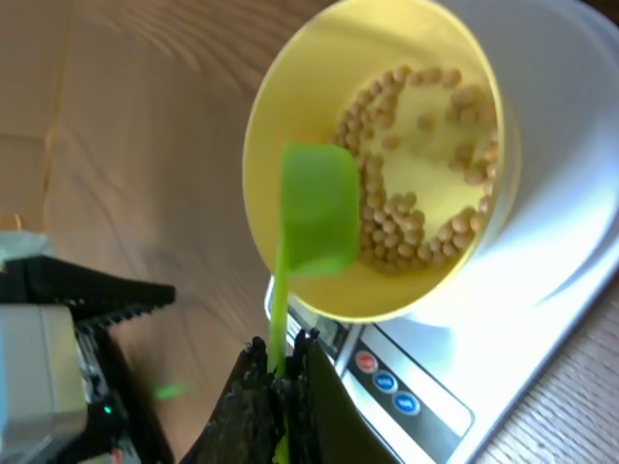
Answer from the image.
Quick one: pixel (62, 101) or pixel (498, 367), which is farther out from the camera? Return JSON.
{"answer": "pixel (62, 101)"}
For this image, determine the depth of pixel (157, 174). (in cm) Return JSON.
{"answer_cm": 45.0}
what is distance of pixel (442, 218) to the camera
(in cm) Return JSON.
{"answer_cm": 17.2}
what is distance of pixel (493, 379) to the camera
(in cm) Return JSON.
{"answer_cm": 18.3}
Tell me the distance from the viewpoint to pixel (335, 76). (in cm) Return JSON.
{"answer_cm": 19.2}
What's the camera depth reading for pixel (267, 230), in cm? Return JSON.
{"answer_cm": 19.7}
